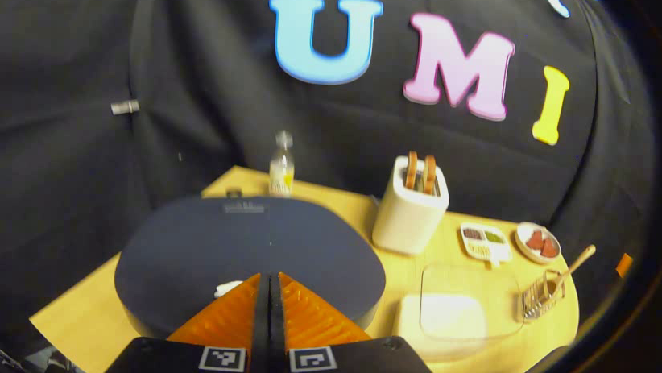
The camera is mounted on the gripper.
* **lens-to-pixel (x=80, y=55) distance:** 36.1 centimetres
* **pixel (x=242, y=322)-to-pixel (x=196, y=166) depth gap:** 68.4 centimetres
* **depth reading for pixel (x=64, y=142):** 41.3 centimetres
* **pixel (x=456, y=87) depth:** 65.5 centimetres
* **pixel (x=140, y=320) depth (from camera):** 11.9 centimetres
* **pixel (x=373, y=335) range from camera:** 35.0 centimetres
